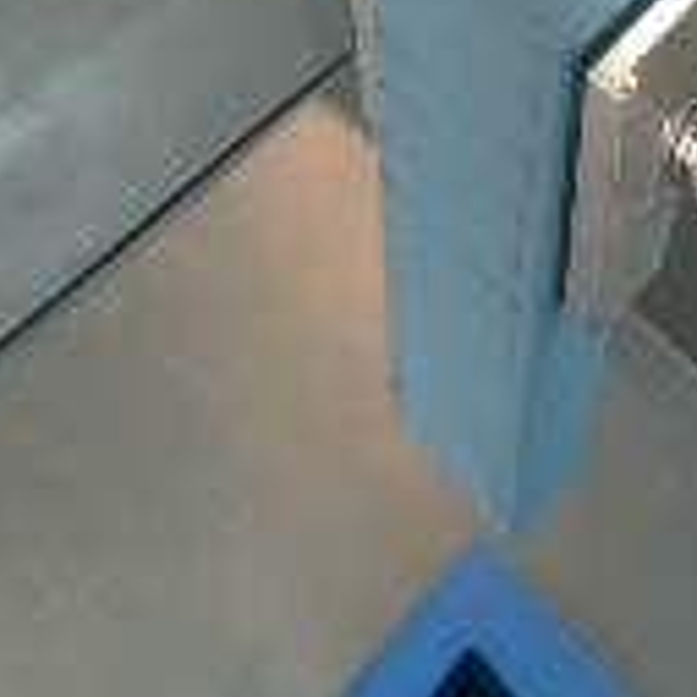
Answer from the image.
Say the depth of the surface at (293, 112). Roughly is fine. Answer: ~0.59 meters.
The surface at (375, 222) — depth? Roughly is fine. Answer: ~0.54 meters.
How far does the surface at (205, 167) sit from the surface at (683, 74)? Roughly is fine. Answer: ~0.49 meters.
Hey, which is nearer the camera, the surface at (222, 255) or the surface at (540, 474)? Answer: The surface at (540, 474).
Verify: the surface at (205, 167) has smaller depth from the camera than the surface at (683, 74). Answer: No.
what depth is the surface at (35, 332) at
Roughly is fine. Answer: ~0.53 meters.
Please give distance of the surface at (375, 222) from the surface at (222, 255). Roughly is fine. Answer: ~0.10 meters.
